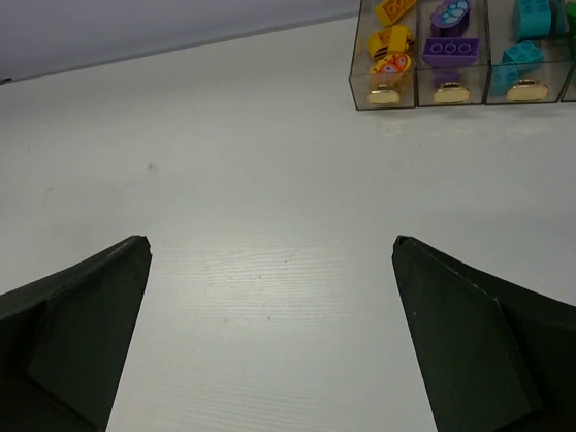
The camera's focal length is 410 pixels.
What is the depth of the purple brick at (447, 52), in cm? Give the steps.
Physical span ≈ 6.4 cm
Edges: (422, 52), (477, 52)
Apparent span = 477 - 422 = 55 px
Distance from the camera = focal length × physical span / apparent span = 410 × 6.4 / 55 = 47.7 cm
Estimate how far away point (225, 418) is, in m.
0.413
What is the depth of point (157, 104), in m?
0.689
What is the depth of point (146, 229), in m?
0.564
